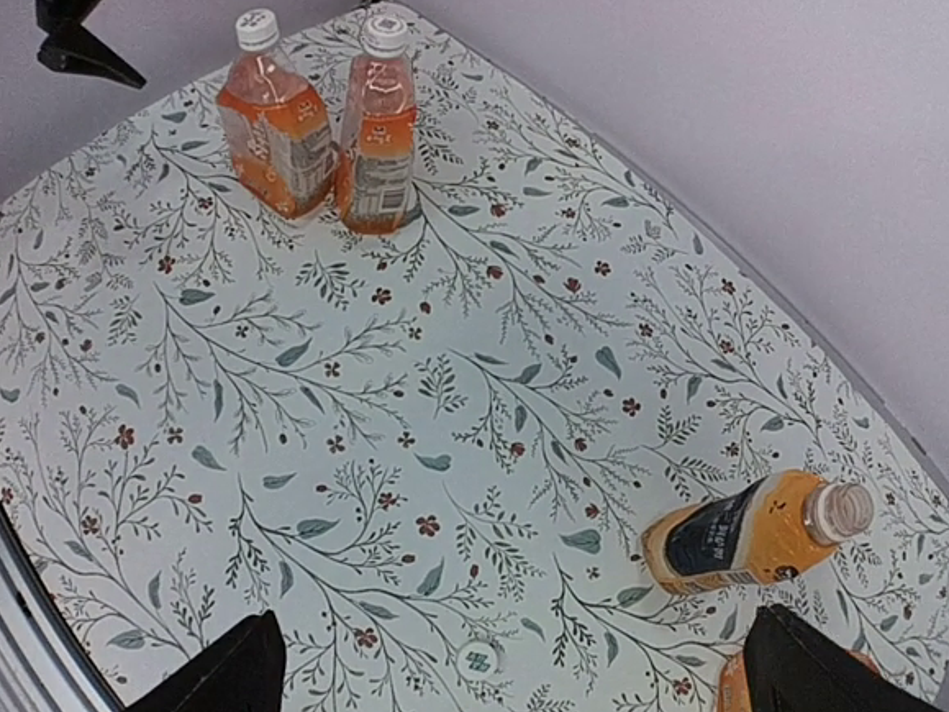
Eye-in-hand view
Operator: the move, not forward, that aims the claw at the white cap at [254, 28]?
Robot: 7.0 inches left; 6.5 inches up
Operator: Does the end effector have to travel left to line up with the slim bottle at [761, 537]? (Y/N)
Robot: N
Operator: How much more must the gripper move forward for its fingers to be level with the white cap at [254, 28]?
Robot: Roughly 12.8 inches
Operator: What's the forward offset of the slim bottle at [761, 537] from the fingertips along the tool axis?
Robot: Roughly 5.7 inches
